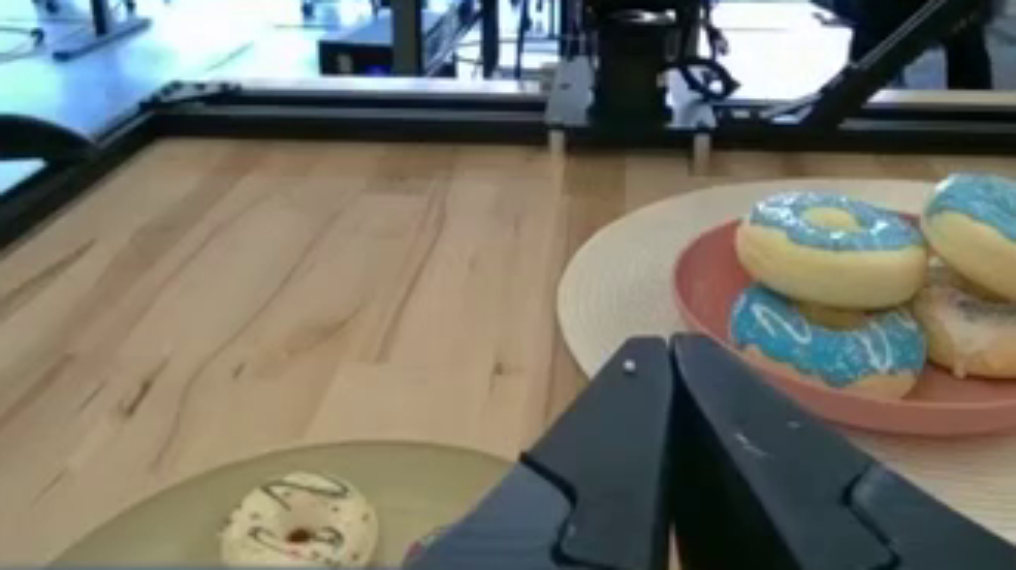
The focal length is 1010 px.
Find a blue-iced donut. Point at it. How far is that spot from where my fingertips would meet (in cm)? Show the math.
Where the fingertips would meet: at (676, 386), depth ≈ 11.0 cm
Blue-iced donut: at (834, 249), depth ≈ 41.8 cm
Ahead = object depth - fingertip depth = 41.8 - 11.0 = 30.8 cm
Right of the fingertips ≈ 9.4 cm
Down from the fingertips ≈ -0.3 cm
Distance = sqrt(ahead^2 + right^2 + down^2) = sqrt(30.8^2 + 9.4^2 + (-0.3)^2) = 32.2 cm
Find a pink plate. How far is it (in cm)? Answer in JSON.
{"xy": [958, 407], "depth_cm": 38.4}
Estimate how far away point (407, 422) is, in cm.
41.9
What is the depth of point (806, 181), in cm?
69.9
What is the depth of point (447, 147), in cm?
75.4
